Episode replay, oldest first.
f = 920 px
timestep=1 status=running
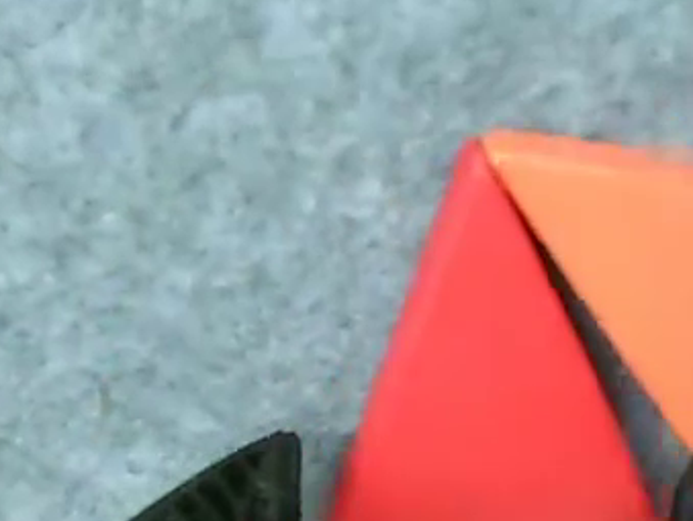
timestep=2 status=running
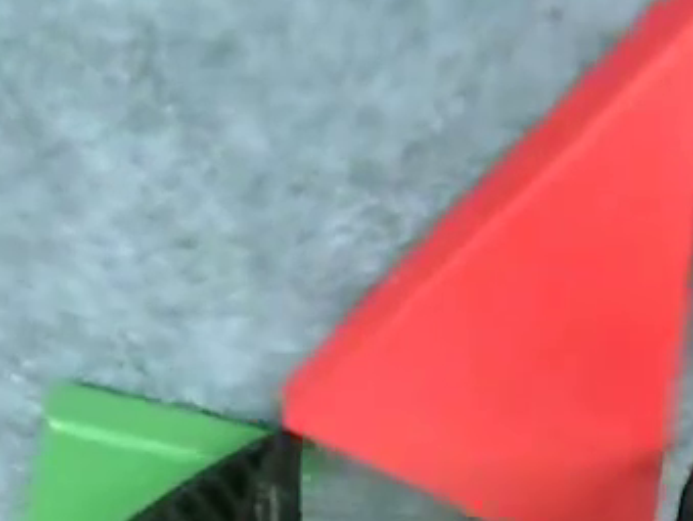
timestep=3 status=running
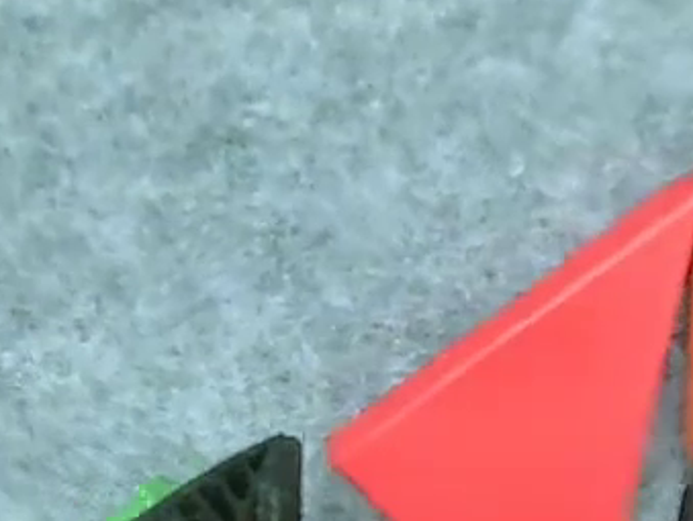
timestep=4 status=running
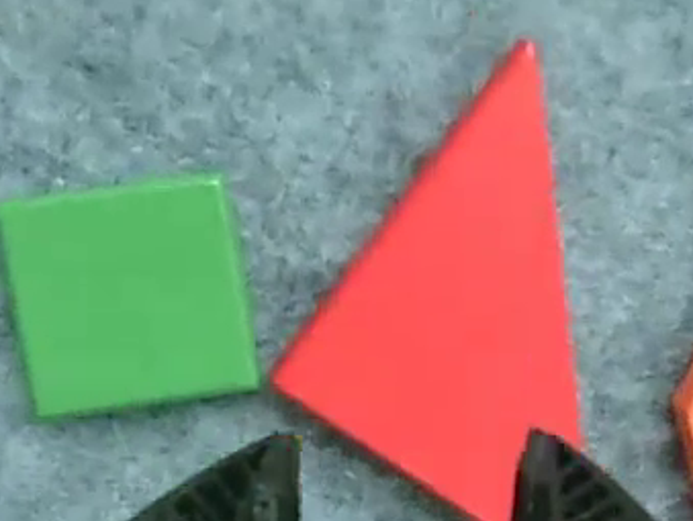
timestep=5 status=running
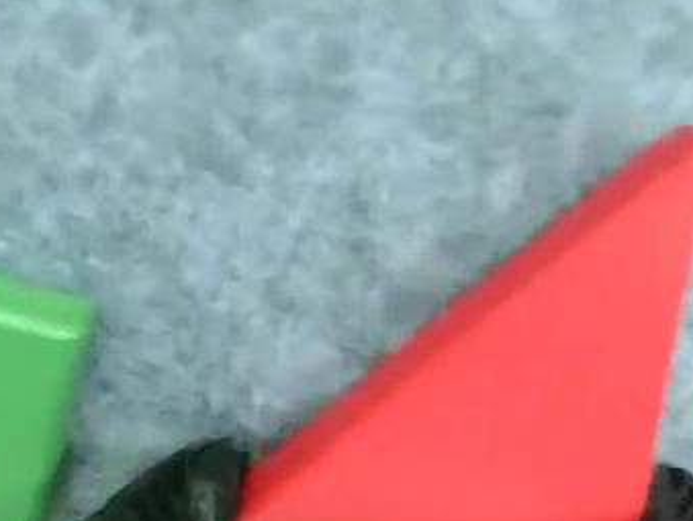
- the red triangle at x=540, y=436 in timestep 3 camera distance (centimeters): 13.7
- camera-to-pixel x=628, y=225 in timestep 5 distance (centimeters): 9.8
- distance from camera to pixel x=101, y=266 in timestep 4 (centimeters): 14.4
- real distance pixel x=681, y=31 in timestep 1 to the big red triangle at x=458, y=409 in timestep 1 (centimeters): 4.9
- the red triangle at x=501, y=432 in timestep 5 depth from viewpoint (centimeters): 11.1
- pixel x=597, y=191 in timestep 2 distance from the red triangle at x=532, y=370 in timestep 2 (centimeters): 2.6
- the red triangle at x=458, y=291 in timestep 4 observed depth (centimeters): 15.2
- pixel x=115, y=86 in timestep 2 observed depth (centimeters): 9.4
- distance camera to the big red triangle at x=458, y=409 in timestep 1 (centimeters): 11.1
